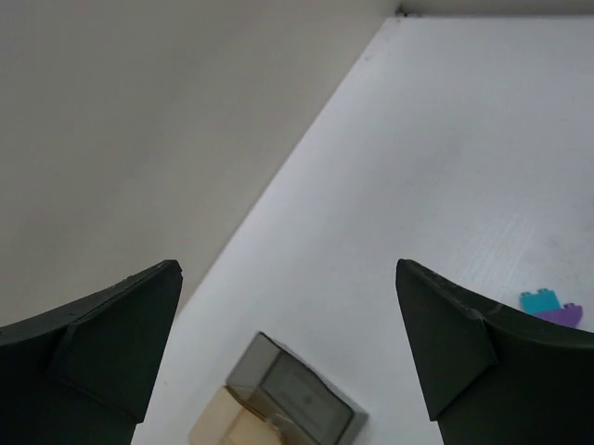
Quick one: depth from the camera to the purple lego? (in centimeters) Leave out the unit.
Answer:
34.9
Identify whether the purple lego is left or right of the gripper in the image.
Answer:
right
